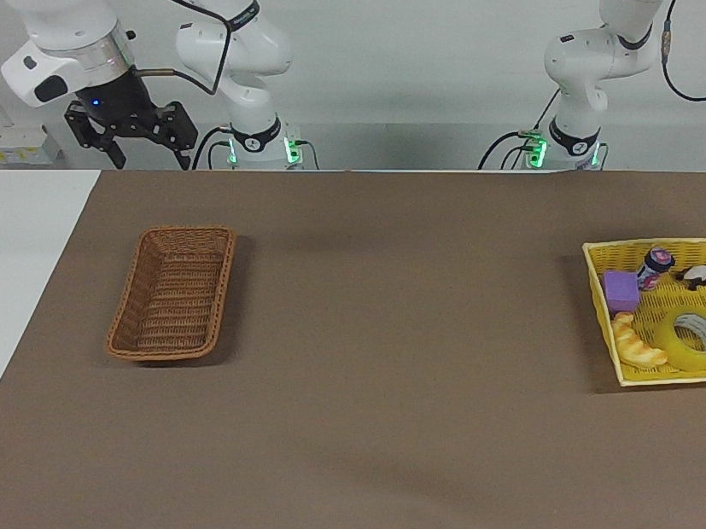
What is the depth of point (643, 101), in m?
1.848
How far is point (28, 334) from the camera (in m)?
0.977
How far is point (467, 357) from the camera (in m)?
0.964
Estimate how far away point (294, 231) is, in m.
1.137
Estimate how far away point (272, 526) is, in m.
0.793
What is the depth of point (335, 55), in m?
1.687
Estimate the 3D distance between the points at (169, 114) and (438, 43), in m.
1.215
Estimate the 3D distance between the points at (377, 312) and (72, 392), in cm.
55.2
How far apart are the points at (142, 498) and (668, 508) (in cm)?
81.7
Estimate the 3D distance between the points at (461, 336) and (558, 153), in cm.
62.2
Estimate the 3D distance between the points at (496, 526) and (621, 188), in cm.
80.0
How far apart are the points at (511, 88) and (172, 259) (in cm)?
127.2
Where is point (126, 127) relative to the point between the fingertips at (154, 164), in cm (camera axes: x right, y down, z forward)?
0.1, -3.1, -7.5
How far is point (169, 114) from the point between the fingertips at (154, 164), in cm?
12.0
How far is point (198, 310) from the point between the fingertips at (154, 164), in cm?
34.9
